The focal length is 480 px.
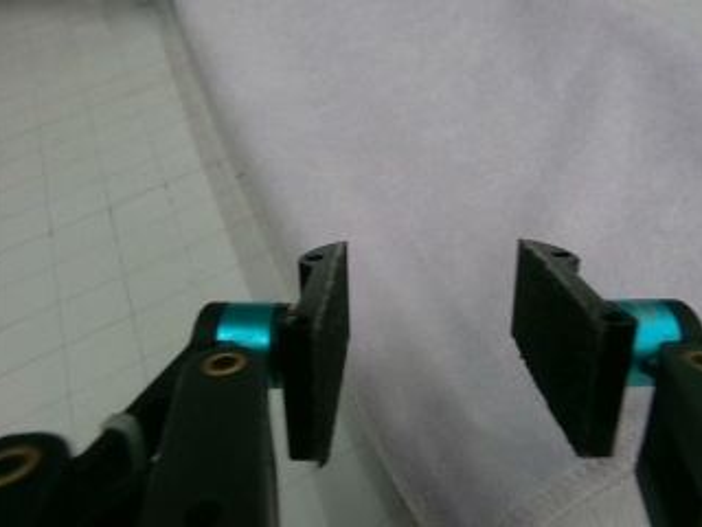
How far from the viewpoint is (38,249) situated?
7.72 inches

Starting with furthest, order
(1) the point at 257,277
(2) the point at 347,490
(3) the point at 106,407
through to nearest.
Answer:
(1) the point at 257,277 > (3) the point at 106,407 > (2) the point at 347,490

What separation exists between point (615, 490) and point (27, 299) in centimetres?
20.0

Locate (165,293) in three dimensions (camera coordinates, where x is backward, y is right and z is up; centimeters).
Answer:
(-17.3, -6.5, -1.0)

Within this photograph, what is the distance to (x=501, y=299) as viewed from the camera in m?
0.15

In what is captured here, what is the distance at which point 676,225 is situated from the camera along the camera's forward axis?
151 millimetres

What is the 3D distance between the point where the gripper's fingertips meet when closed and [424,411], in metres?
0.04

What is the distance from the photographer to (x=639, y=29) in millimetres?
220

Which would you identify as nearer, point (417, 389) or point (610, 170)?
point (417, 389)

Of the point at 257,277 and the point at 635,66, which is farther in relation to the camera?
the point at 635,66

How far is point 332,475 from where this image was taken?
128 millimetres

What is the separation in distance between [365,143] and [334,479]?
5.18 inches

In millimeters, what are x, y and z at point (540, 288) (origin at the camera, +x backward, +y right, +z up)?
(-88, 36, -5)

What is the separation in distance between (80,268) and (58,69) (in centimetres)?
15.8

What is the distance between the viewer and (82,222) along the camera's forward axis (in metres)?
0.20

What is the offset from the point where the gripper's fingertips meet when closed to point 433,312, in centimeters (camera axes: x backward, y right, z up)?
(-3.8, 1.0, -0.9)

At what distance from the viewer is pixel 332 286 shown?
0.09m

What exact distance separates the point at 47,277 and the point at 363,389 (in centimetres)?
13.0

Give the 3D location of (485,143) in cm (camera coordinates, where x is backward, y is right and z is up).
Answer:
(-18.9, 5.5, 4.8)

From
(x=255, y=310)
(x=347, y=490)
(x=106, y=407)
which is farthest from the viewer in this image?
(x=106, y=407)

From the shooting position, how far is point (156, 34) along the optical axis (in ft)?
0.94

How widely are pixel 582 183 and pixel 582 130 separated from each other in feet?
0.10

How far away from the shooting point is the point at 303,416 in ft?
0.25

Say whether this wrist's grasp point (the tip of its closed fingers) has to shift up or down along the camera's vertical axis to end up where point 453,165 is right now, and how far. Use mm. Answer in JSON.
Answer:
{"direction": "up", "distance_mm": 45}

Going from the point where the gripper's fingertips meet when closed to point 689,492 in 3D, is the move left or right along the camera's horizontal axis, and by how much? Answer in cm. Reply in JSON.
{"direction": "right", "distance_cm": 2.6}

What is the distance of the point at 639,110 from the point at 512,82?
0.179 ft

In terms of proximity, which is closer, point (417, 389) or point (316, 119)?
point (417, 389)
